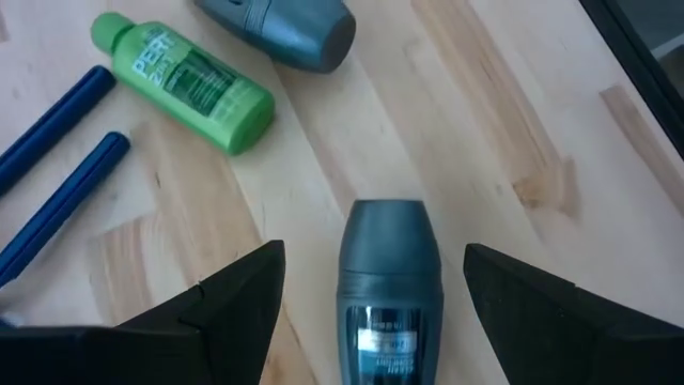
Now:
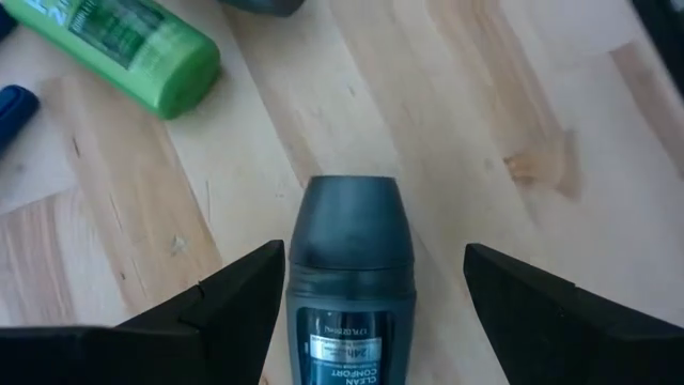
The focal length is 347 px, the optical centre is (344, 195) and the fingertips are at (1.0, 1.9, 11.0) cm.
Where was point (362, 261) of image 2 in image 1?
[397, 268]
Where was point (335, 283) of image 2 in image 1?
[375, 286]
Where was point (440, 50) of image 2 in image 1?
[454, 94]
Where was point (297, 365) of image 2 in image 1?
[346, 356]
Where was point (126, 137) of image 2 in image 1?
[197, 170]
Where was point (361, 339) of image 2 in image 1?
[400, 332]
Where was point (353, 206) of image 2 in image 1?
[389, 224]
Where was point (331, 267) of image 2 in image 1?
[371, 272]
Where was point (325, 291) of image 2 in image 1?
[368, 292]
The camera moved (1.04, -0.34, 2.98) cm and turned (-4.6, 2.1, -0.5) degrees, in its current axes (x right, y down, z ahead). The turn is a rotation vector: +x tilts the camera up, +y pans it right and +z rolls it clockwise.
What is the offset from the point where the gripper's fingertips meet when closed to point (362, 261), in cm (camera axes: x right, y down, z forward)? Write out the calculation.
In image 1: (397, 268)
Lens distortion: small
With the camera's turn undone = (397, 268) rotated by (4.6, -2.1, 0.5) degrees = (383, 239)
Disparity in y = 239 - 261 = -22 px
Pixels from centre = 239 - 195 = 44 px
Depth = (focal length × move down - pixels from centre × move ahead) / disparity = (347 × (-0.34) - 44 × 2.98) / (-22) = (-117.98 - 131.12) / (-22) = -249.1 / (-22) = 11.3 cm
Right of the camera = (x - centre x) × depth / focal length = (362 - 344) × 11.3 / 347 = 0.6 cm
Down from the camera = (y - centre y) × depth / focal length = (261 - 195) × 11.3 / 347 = 2.1 cm
From the fingertips = (right, down, depth) - fingertips = (0.6, 2.1, 11.3) - (1.0, 1.9, 11.0) = (-0.4, 0.2, 0.3) cm
Between the fingers? yes
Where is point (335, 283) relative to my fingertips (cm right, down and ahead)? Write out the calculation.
In image 1: (375, 286)
Lens distortion: small
With the camera's turn undone = (375, 286) rotated by (4.6, -2.1, 0.5) degrees = (361, 257)
Disparity in x = 361 - 335 = 26 px
Pixels from centre = 361 - 344 = 17 px
Depth = (focal length × move right - pixels from centre × move ahead) / disparity = (347 × 1.04 - 17 × 2.98) / 26 = (360.88 - 50.66) / 26 = 310.22 / 26 = 11.9 cm
Right of the camera = (x - centre x) × depth / focal length = (335 - 344) × 11.9 / 347 = -0.3 cm
Down from the camera = (y - centre y) × depth / focal length = (283 - 195) × 11.9 / 347 = 3.0 cm
From the fingertips = (right, down, depth) - fingertips = (-0.3, 3.0, 11.9) - (1.0, 1.9, 11.0) = (-1.3, 1.1, 0.9) cm
Between the fingers? maybe
